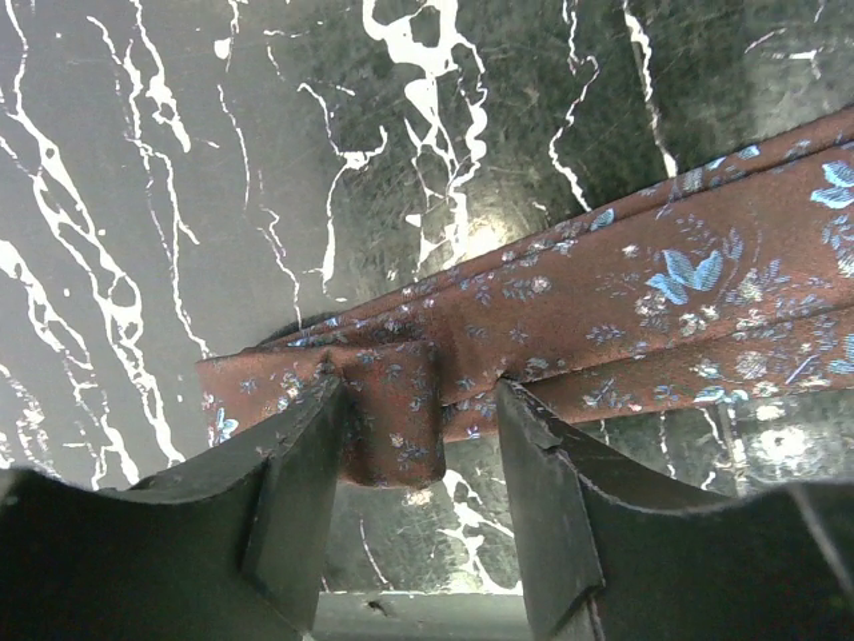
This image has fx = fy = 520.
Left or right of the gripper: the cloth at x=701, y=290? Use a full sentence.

From the hand's current position, the cloth is to the right.

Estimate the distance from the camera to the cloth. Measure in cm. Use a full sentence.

The range from the camera to the cloth is 11.4 centimeters.

